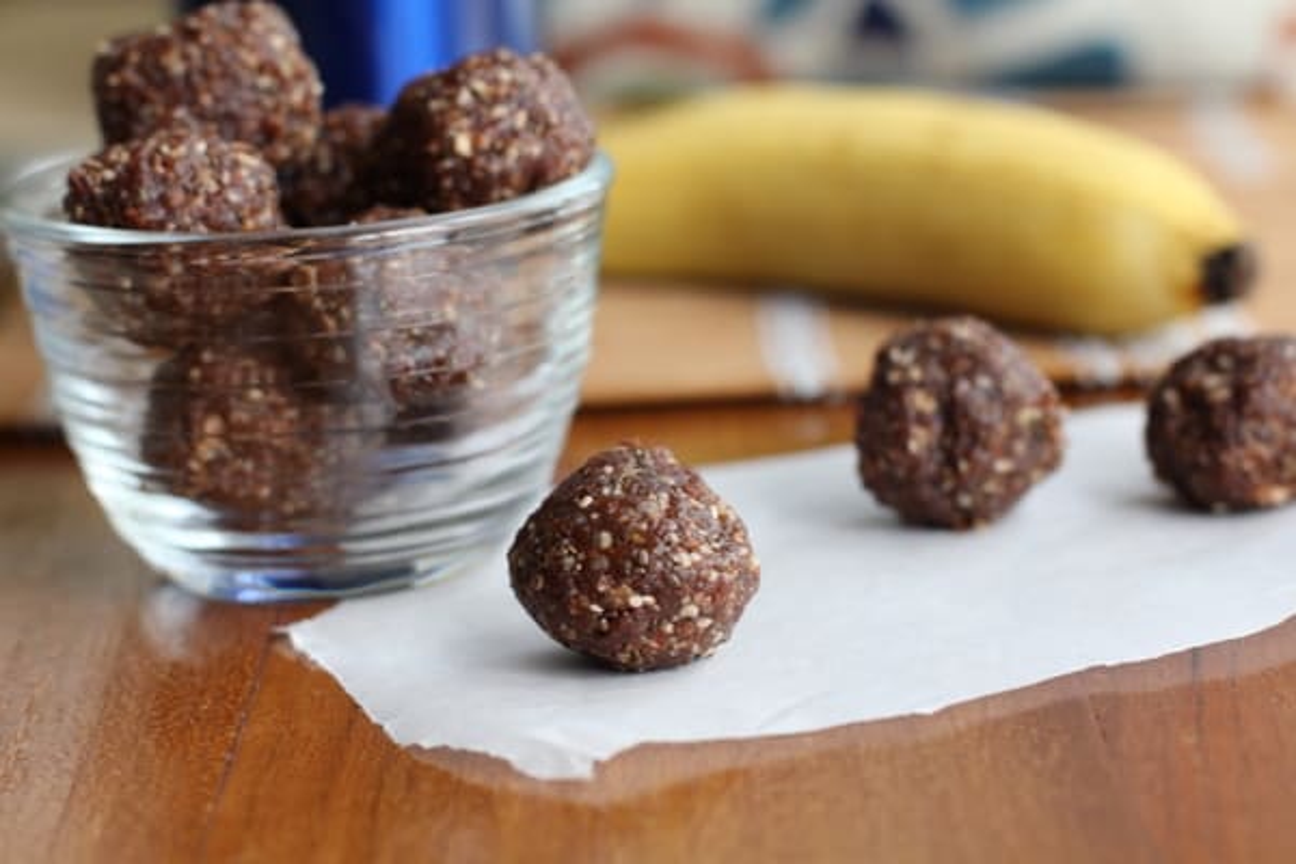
Operator: Does the gap between the lens and the spot at 398,558 exceed 0.99m?
Robot: No
Operator: Please tell me the depth of the protein ball at pixel 636,562 as seen from the camera. Reply in plain English.
Robot: 0.437m from the camera.
Operator: Estimate the true distance between the banana peel at pixel 919,208 and the protein ball at pixel 636,562. Reply in plain English.
Robot: They're about 0.204m apart.
